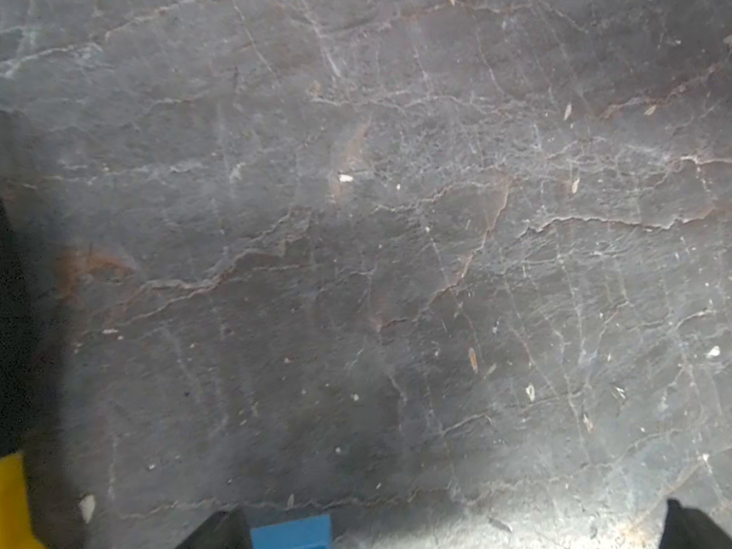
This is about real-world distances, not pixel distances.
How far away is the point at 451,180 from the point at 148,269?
9.1cm

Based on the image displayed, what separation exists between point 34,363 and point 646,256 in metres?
0.185

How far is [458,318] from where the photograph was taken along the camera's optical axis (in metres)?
0.145

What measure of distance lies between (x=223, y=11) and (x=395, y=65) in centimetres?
5.3

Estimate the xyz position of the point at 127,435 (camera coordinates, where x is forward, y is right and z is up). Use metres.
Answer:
(0.138, -0.062, -0.040)

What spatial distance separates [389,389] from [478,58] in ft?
0.346

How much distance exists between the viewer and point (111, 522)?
0.445ft

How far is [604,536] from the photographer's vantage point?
139mm

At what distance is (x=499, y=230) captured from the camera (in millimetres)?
148

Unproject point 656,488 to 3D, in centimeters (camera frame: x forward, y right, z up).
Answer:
(14.1, 9.7, -6.7)

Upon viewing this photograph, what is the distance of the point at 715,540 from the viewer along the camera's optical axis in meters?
0.071

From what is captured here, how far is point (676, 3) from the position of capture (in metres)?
0.160

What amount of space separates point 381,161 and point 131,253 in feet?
0.244

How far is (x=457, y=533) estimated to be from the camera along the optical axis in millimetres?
138

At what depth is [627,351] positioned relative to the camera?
146 millimetres

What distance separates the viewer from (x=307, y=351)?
14.2 cm

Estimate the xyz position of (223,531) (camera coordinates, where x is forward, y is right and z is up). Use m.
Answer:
(0.091, -0.025, -0.044)

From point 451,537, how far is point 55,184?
0.478ft
